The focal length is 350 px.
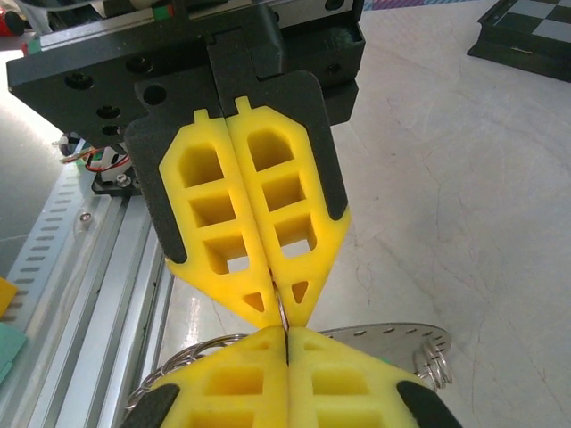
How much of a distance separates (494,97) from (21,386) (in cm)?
51.0

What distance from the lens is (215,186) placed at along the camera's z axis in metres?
0.09

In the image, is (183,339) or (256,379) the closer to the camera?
(256,379)

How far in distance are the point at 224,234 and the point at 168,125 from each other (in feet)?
0.10

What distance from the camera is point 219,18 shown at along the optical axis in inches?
3.63

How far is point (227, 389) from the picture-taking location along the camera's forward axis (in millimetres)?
72

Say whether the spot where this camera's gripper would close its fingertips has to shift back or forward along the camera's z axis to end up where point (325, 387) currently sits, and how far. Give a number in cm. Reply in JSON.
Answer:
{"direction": "back", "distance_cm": 2.1}

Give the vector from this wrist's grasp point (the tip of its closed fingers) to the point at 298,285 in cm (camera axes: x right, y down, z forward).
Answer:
(0.3, -1.5, 0.5)

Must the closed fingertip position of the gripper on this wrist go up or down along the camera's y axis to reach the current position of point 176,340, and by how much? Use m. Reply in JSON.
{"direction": "down", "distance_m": 0.056}

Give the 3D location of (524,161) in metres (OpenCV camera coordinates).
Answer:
(0.229, -0.050, 0.327)

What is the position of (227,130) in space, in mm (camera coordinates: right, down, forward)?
(-14, -22, 90)

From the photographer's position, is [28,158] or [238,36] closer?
[238,36]

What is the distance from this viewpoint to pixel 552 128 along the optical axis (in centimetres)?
35.0

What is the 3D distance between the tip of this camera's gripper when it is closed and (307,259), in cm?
2.4

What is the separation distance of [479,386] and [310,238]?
0.20 metres

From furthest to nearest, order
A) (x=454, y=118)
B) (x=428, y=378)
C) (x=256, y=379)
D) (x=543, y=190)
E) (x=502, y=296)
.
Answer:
(x=454, y=118)
(x=543, y=190)
(x=502, y=296)
(x=428, y=378)
(x=256, y=379)

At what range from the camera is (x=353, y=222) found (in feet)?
1.00

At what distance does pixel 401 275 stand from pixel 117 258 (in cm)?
23.8

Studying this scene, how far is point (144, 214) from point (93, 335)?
11.5cm

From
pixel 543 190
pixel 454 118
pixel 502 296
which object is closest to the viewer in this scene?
pixel 502 296

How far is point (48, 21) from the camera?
0.10 m

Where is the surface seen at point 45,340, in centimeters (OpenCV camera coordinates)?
(-17.9, 9.5, 26.3)

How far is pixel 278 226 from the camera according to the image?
9.4cm

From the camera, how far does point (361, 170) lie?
339 millimetres

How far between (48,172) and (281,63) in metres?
0.38

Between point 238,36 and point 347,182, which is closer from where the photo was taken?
point 238,36

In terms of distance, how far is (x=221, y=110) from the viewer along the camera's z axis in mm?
91
